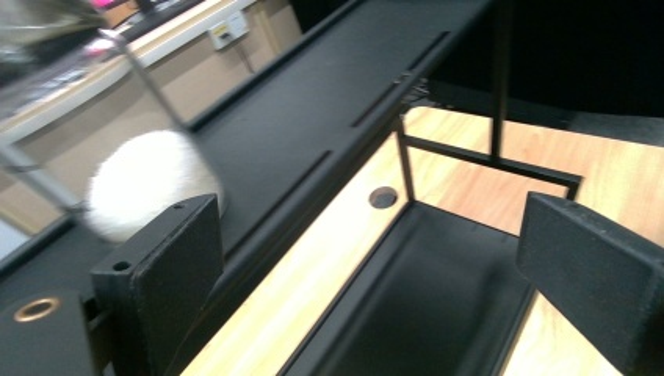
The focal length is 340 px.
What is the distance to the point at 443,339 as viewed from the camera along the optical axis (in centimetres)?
35.2

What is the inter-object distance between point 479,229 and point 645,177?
0.701 ft

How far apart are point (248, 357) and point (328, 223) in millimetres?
214

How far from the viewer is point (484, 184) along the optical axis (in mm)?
476

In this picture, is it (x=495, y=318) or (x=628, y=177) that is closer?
(x=495, y=318)

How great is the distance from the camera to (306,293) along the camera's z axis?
0.449m

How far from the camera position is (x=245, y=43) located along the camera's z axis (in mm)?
1580

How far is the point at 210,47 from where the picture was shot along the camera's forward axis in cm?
146.7

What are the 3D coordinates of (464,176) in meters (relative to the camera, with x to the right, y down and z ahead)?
(0.193, -0.018, 0.497)

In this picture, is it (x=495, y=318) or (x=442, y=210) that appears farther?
(x=442, y=210)

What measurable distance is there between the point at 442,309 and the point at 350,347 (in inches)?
4.33

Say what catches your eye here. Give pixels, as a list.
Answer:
- white ball (149, 193)
- clear jar (71, 86)

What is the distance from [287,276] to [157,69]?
1.223 metres

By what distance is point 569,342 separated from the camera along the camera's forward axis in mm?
324

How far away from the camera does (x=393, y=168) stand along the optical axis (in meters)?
0.570

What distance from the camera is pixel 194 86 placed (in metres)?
1.467

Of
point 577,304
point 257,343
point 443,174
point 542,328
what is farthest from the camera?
point 443,174

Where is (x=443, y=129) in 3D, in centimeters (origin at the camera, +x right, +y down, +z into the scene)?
(20.0, -10.6, 60.8)
